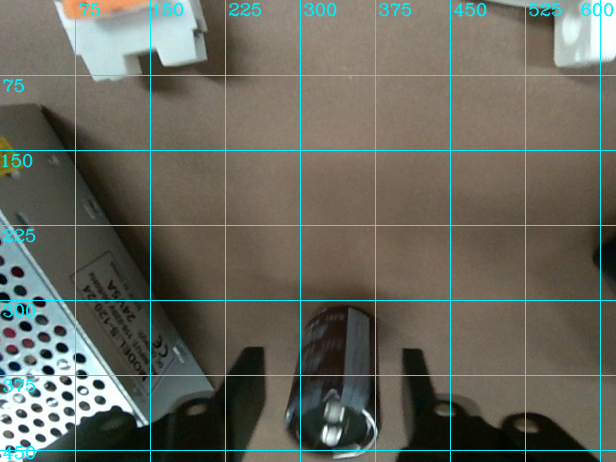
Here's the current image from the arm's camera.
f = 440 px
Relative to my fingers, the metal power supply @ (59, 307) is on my left.
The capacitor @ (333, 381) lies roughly 4 centimetres from the fingertips.
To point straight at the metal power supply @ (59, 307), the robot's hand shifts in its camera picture up.
